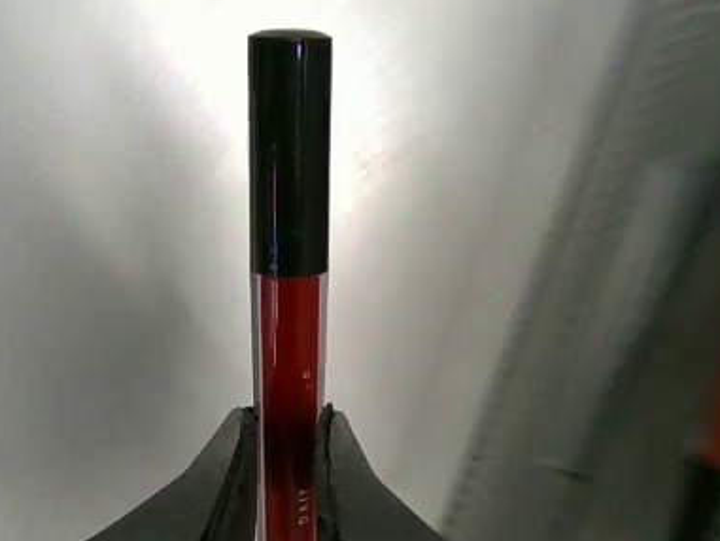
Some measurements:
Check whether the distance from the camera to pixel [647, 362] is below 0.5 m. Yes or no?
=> Yes
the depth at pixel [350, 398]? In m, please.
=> Approximately 0.255 m
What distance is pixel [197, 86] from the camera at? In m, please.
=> Approximately 0.228 m
